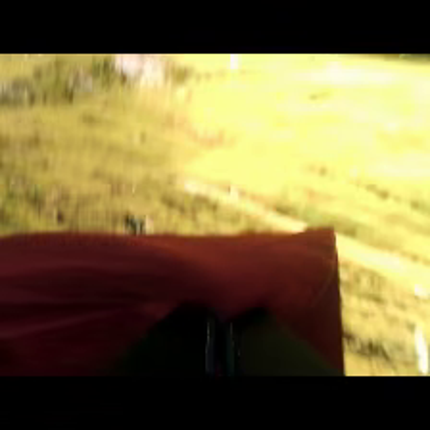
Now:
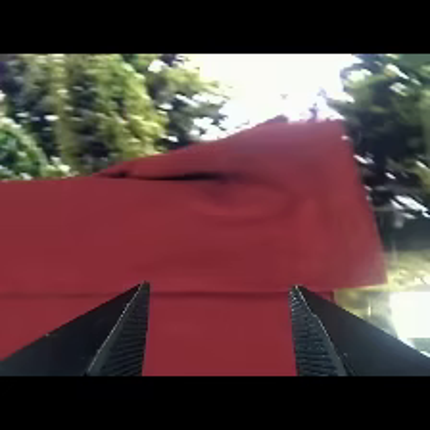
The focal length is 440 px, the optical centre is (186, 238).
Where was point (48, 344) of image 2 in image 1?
on the gripper
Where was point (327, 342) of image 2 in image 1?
on the gripper
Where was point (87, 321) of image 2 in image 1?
on the gripper
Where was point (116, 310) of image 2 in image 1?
on the gripper
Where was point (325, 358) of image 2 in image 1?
on the gripper
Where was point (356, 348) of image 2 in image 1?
on the gripper
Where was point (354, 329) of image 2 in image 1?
on the gripper
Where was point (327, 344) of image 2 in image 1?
on the gripper
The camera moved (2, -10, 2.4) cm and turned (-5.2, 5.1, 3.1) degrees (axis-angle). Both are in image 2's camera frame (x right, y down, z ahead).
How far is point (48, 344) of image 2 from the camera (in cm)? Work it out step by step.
Match in image 1: it moves with the camera, so can't triangulate
Depth ≈ 11.9 cm
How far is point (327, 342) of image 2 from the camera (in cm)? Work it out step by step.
Match in image 1: it moves with the camera, so can't triangulate
Depth ≈ 13.6 cm
